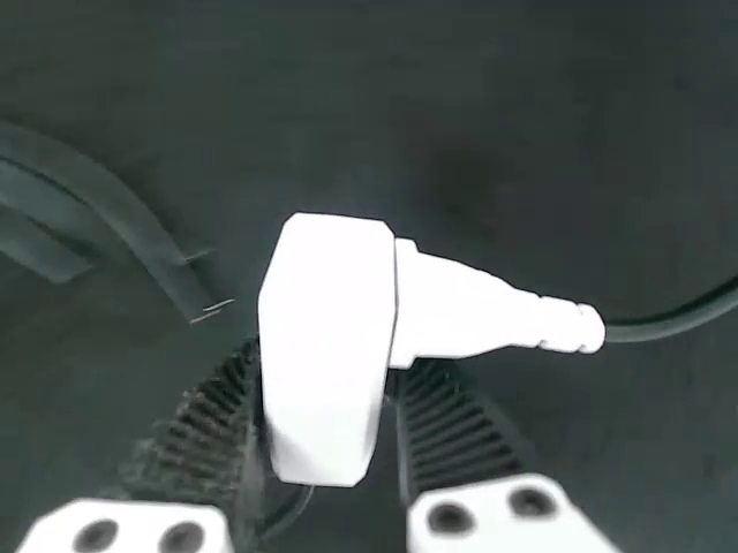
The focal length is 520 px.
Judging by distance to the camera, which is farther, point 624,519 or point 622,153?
point 624,519

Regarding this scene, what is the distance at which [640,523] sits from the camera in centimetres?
24.0

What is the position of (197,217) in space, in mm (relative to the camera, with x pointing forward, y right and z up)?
(175, -55, 17)

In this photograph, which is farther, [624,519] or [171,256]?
[624,519]

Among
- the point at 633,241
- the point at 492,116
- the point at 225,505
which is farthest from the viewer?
the point at 633,241

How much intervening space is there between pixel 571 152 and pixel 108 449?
200 millimetres

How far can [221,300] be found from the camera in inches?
7.12

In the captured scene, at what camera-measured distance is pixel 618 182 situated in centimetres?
21.0

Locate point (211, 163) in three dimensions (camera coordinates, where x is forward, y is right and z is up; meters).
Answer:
(0.174, -0.050, 0.035)

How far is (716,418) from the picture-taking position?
0.790 feet

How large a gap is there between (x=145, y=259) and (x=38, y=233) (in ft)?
0.106

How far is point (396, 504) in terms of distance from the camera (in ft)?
0.682

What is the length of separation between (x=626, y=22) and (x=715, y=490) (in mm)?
216

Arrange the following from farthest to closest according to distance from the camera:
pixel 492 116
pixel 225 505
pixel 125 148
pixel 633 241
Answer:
pixel 633 241 > pixel 492 116 > pixel 125 148 > pixel 225 505

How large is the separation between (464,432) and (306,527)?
13.4 cm

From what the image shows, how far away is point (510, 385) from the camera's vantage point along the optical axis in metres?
0.213

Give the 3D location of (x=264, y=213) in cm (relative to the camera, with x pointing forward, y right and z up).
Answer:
(18.0, -3.4, 1.9)

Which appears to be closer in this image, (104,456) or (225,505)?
(225,505)

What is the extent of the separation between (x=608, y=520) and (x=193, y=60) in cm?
25.2

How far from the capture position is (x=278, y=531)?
19.8 cm

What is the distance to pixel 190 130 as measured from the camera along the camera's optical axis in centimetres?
17.1

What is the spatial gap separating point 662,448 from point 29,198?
26.9cm

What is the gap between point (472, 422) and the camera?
3.71 inches
